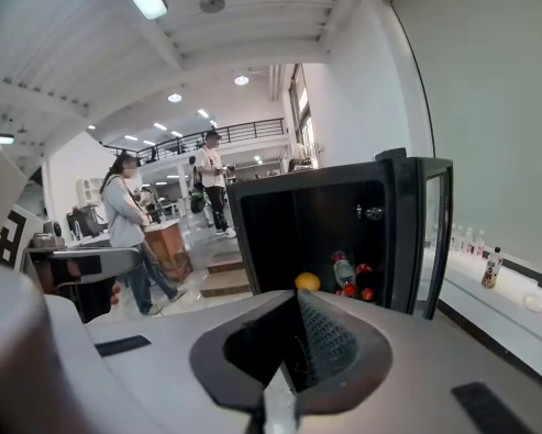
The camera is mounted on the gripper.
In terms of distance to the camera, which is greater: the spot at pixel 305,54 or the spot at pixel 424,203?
spot at pixel 305,54
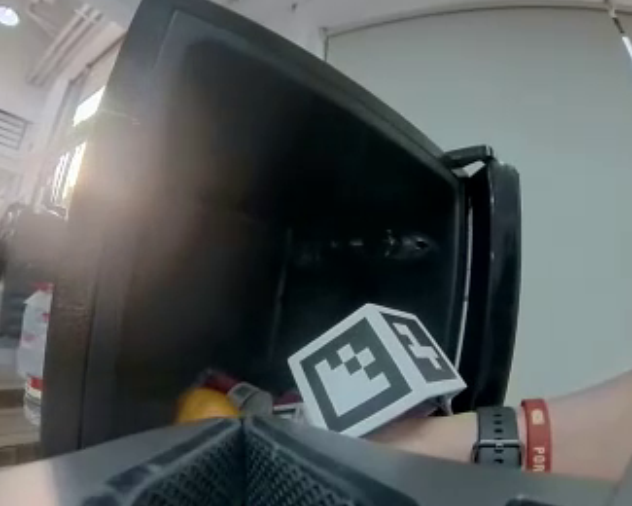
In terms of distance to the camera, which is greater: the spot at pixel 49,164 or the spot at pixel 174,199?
spot at pixel 49,164
